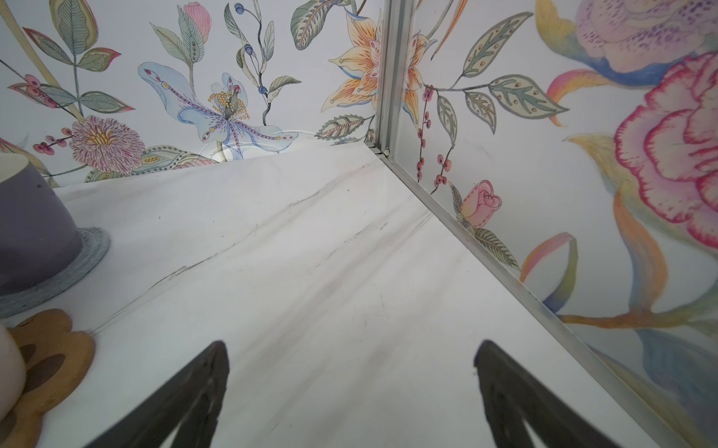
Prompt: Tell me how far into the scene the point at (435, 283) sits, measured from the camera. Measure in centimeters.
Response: 23.9 cm from the camera.

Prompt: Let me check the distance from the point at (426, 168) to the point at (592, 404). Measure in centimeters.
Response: 33.2 cm

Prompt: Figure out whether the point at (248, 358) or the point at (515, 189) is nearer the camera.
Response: The point at (248, 358) sits closer.

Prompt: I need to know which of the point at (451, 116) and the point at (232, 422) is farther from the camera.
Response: The point at (451, 116) is deeper.

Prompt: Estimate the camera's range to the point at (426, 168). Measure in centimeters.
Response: Looks like 43.7 cm.

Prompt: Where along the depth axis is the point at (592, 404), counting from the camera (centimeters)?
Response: Around 16.7 cm.

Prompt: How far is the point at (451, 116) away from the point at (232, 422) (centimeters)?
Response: roughly 39.1 cm

